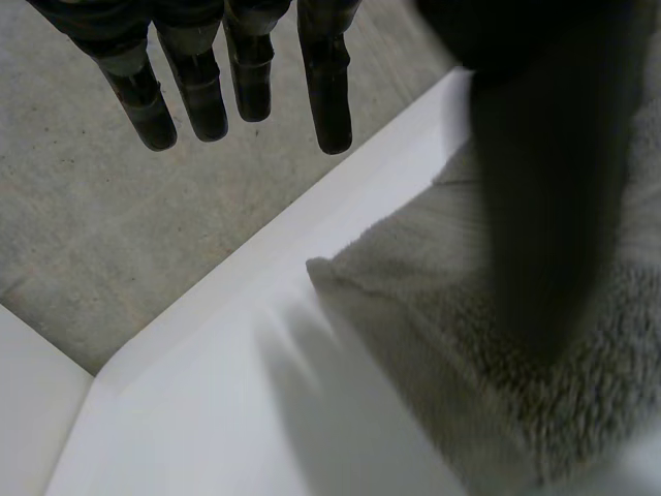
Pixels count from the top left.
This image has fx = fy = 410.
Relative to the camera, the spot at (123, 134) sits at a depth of 0.47 m.
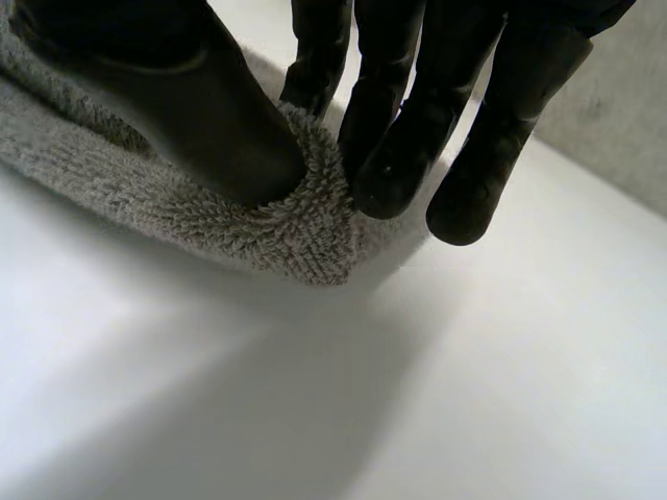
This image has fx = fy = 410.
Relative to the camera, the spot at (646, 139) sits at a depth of 0.54 m.
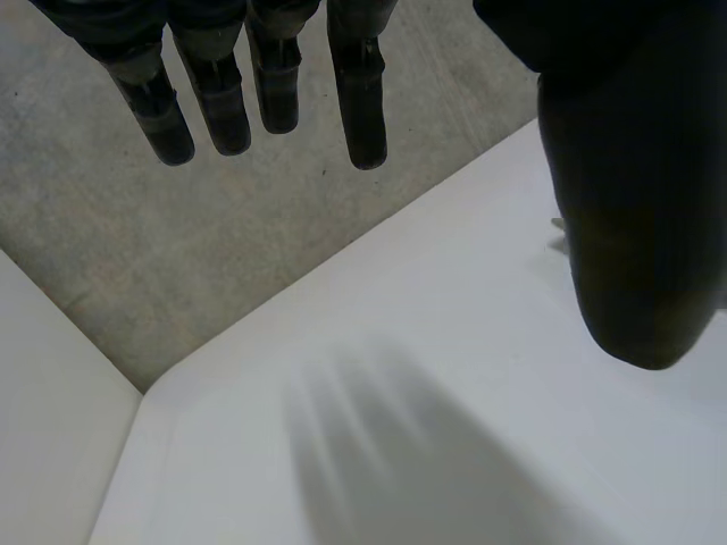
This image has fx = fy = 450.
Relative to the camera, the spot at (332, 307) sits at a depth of 0.48 m.
